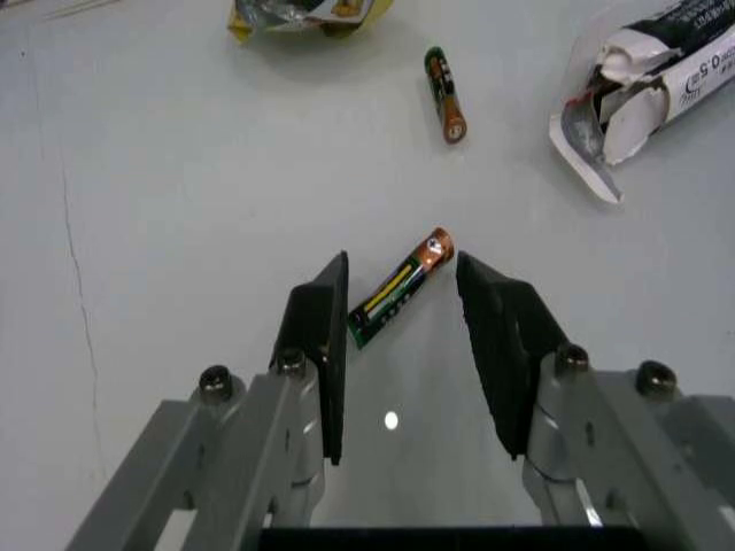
| camera depth of the surface at 473,325 | 11.6 centimeters. |
| the surface at 619,60 observed depth | 12.9 centimeters. |
| sensor-to-surface at 70,505 distance | 11.1 centimeters. |
| the surface at 369,366 distance from lens | 11.9 centimeters. |
